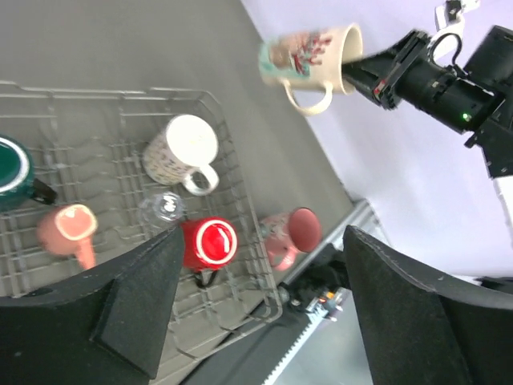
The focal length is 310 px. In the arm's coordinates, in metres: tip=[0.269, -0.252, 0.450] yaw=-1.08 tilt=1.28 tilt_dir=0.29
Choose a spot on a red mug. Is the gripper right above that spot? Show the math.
Red mug: at (211, 237)
Where the gripper would land: (108, 283)
Gap right in the image ≈ 0.125 m
Gap up in the image ≈ 0.071 m
Image right, in the arm's axes = (cos(yaw), sin(yaw)) = (cos(-1.08), sin(-1.08)) = (0.471, -0.882)
Image up, in the arm's axes = (-sin(yaw), cos(yaw)) = (0.882, 0.471)
Move = gap right × image right + gap up × image up = 0.125 × (0.471, -0.882) + 0.071 × (0.882, 0.471) = (0.121, -0.077) m
Target = tip + move = (0.269, -0.252) + (0.121, -0.077) = (0.390, -0.329) m
Length of the move = √(0.121² + (-0.077)²) = 0.143 m
Lined up (within 0.02 m)? 0.143 ≥ 0.02, so no
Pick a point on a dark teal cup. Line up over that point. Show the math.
Dark teal cup: at (20, 186)
Where the gripper would land: (108, 283)
Gap right in the image ≈ -0.132 m
Gap up in the image ≈ 0.101 m
Image right, in the arm's axes = (cos(yaw), sin(yaw)) = (cos(-1.08), sin(-1.08)) = (0.471, -0.882)
Image up, in the arm's axes = (-sin(yaw), cos(yaw)) = (0.882, 0.471)
Move = gap right × image right + gap up × image up = -0.132 × (0.471, -0.882) + 0.101 × (0.882, 0.471) = (0.027, 0.164) m
Target = tip + move = (0.269, -0.252) + (0.027, 0.164) = (0.296, -0.088) m
Length of the move = √(0.027² + 0.164²) = 0.166 m
Lined up already (within 0.02 m)? 0.166 ≥ 0.02, so no
